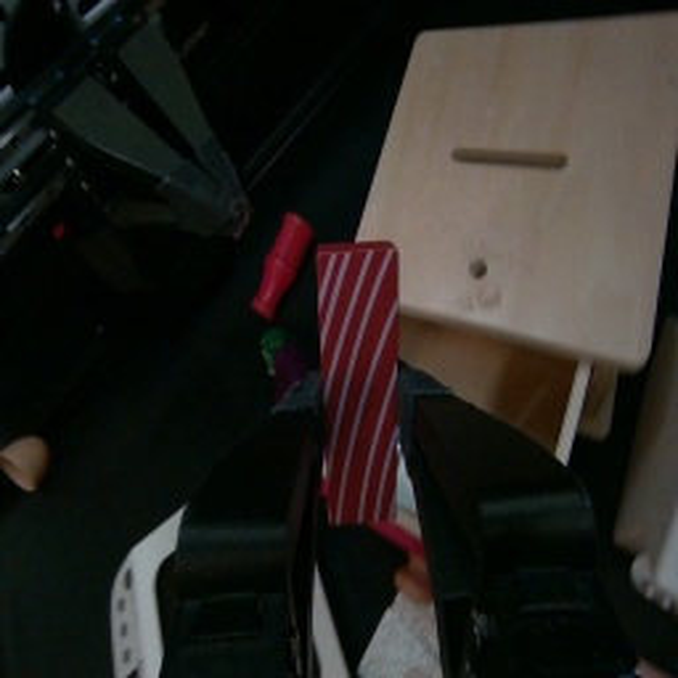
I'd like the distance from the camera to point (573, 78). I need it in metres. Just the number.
0.227
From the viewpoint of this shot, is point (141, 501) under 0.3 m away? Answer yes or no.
No.
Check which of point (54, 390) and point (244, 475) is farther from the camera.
point (54, 390)
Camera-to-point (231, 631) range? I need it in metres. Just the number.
0.068
